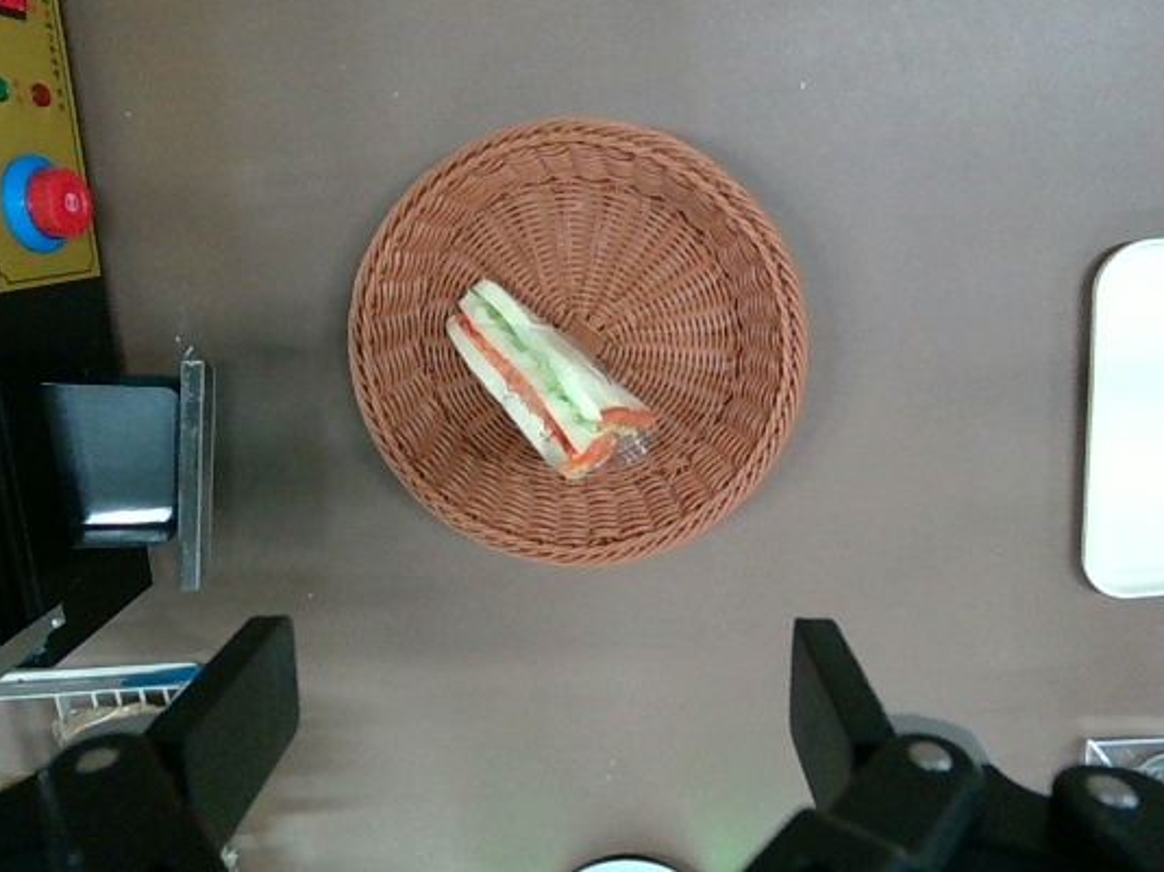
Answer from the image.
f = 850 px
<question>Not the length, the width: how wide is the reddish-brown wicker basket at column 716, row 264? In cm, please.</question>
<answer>29.3</answer>
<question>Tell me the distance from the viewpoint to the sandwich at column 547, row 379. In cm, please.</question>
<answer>50.0</answer>
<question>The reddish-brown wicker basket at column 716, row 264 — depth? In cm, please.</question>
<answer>56.4</answer>
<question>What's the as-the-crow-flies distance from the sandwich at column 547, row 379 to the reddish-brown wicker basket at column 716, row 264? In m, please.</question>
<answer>0.147</answer>
